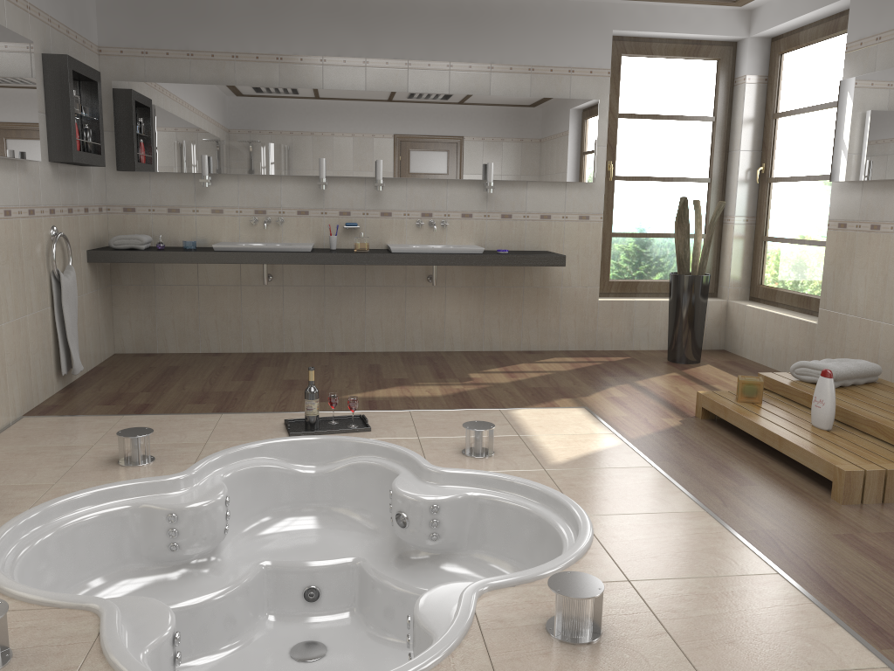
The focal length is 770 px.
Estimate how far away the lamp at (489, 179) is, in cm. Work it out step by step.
Edges: (488, 162), (488, 193)
Actual span ≈ 22.1 cm
Span in the image = 193 - 162 = 31 px
Depth = focal length × actual span / span in the image = 770 × 22.1 / 31 = 548.9 cm
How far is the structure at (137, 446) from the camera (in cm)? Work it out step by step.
Edges: (134, 427), (134, 466)
Actual span ≈ 16.9 cm
Span in the image = 466 - 427 = 39 px
Depth = focal length × actual span / span in the image = 770 × 16.9 / 39 = 333.7 cm
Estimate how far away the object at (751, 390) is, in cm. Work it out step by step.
Edges: (759, 375), (759, 406)
Actual span ≈ 16.1 cm
Span in the image = 406 - 375 = 31 px
Depth = focal length × actual span / span in the image = 770 × 16.1 / 31 = 399.9 cm
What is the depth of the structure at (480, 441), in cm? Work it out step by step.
Edges: (478, 420), (478, 457)
Actual span ≈ 17.0 cm
Span in the image = 457 - 420 = 37 px
Depth = focal length × actual span / span in the image = 770 × 17.0 / 37 = 353.8 cm
